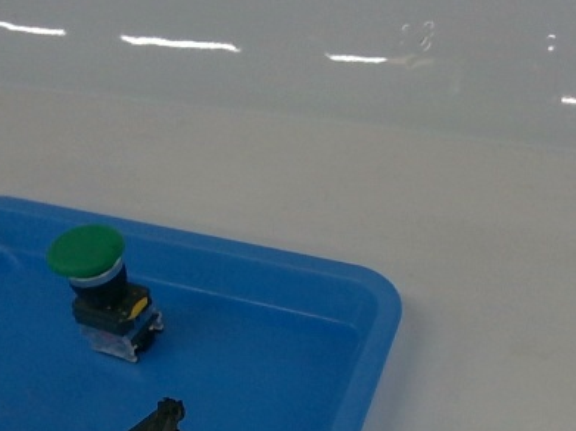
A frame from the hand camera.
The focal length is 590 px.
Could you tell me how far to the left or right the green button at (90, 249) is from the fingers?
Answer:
That's 6.0 in to the left.
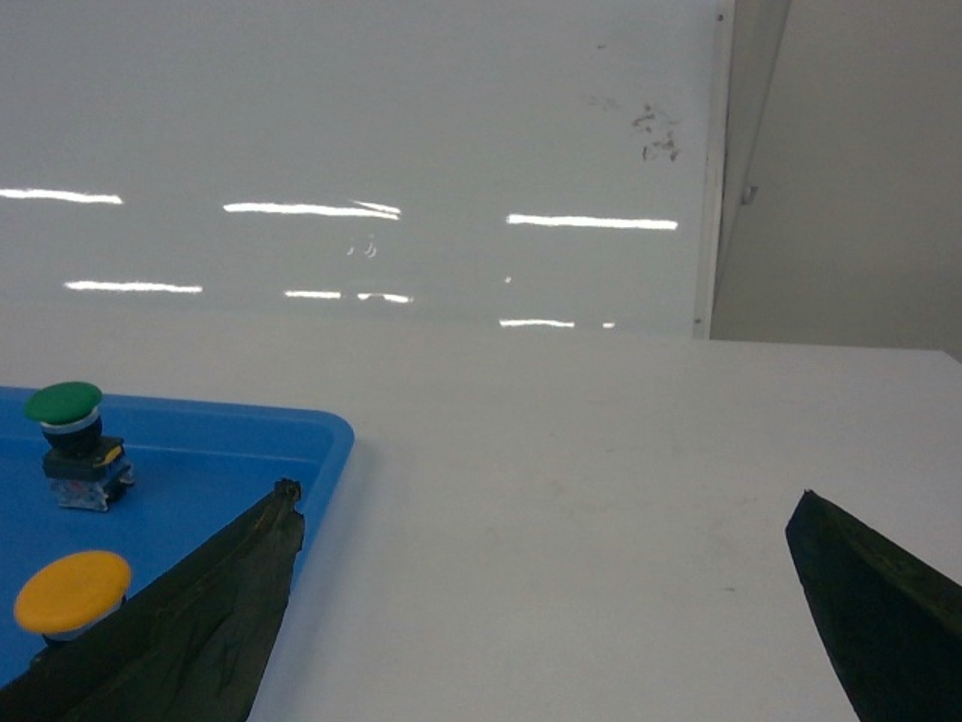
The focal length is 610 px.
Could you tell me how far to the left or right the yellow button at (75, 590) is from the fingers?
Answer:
That's 6.9 in to the left.
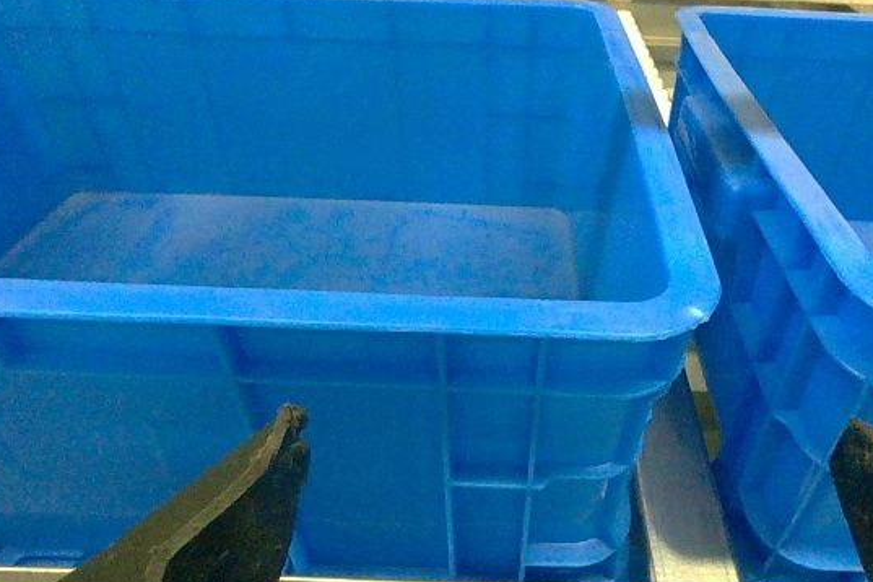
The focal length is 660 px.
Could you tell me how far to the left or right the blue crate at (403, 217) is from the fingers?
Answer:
That's 3.8 in to the left.
